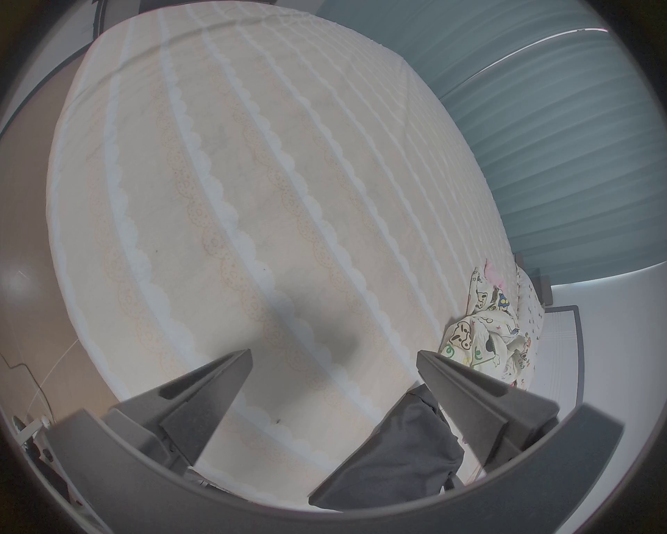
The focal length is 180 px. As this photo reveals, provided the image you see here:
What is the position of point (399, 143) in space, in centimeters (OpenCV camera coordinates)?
(12.6, -22.9, 28.4)

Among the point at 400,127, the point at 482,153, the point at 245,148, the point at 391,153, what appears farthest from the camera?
the point at 482,153

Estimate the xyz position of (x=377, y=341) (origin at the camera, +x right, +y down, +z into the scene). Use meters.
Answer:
(0.049, 0.081, 0.186)

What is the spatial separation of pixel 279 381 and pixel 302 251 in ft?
0.369

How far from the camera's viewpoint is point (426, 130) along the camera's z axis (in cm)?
38.6

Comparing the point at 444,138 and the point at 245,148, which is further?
the point at 444,138

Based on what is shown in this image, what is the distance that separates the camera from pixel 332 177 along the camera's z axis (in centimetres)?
19.0

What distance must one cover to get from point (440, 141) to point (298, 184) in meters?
0.540

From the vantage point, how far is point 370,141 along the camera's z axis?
0.239 m

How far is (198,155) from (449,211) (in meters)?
0.432

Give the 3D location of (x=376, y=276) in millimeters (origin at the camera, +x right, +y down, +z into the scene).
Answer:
(50, 11, 199)

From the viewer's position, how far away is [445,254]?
0.969 feet

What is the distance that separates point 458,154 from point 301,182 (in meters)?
0.711

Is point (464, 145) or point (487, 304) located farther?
point (464, 145)

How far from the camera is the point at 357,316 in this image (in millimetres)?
178

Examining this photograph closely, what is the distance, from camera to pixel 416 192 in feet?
0.905

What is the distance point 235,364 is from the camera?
0.073 meters

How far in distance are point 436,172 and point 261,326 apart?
0.447 m

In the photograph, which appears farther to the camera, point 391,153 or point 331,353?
point 391,153

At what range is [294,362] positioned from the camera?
13.9 centimetres

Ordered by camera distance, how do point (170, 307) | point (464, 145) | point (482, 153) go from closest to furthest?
point (170, 307) → point (464, 145) → point (482, 153)

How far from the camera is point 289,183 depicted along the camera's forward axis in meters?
0.162

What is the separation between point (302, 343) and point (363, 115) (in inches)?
13.49
